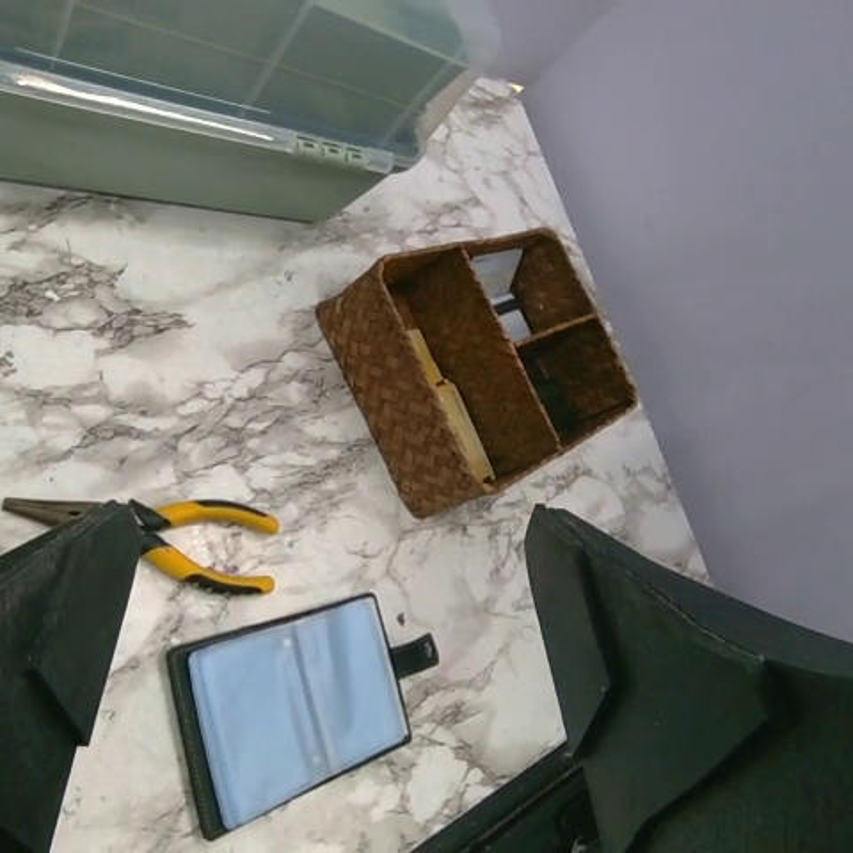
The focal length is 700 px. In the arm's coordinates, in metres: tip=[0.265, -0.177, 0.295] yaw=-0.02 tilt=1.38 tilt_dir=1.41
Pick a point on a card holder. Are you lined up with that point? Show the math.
Card holder: at (286, 702)
Spot straight below the gripper: (26, 668)
Error right in the picture ≈ 0.153 m
Error up in the picture ≈ -0.008 m
Picture right, in the arm's axes = (cos(yaw), sin(yaw)) = (cos(-0.02), sin(-0.02)) = (1.000, -0.020)
Picture up, in the arm's axes = (-sin(yaw), cos(yaw)) = (0.020, 1.000)
Move = error right · picture right + error up · picture up = 0.153 · (1.000, -0.020) + (-0.008) · (0.020, 1.000) = (0.153, -0.011) m
Target = tip + move = (0.265, -0.177) + (0.153, -0.011) = (0.418, -0.188) m
Length of the move = √(0.153² + (-0.011)²) = 0.153 m
Lined up (within 0.02 m)? 0.153 ≥ 0.02, so no
